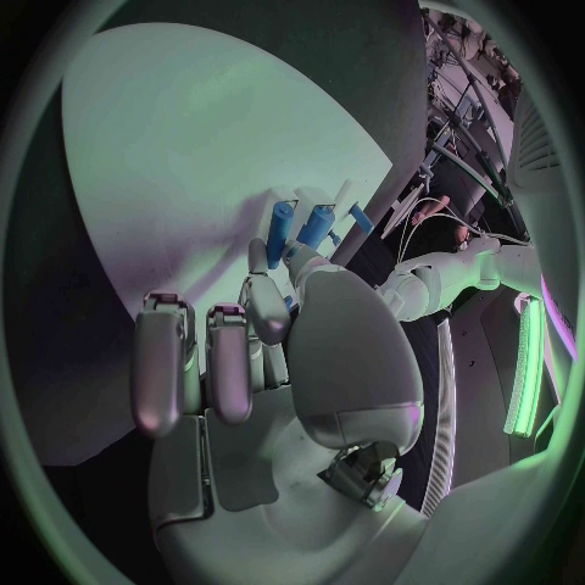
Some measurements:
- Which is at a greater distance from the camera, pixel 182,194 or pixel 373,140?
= pixel 373,140
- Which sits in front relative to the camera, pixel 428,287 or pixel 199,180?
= pixel 199,180
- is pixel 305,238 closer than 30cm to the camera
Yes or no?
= yes
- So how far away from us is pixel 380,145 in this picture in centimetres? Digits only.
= 16.9
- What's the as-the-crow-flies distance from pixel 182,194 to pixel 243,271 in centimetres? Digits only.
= 9.9
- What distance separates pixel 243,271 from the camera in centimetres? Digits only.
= 16.4
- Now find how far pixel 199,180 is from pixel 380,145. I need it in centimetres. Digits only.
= 23.0
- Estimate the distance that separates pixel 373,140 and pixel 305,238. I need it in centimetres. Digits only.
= 13.7
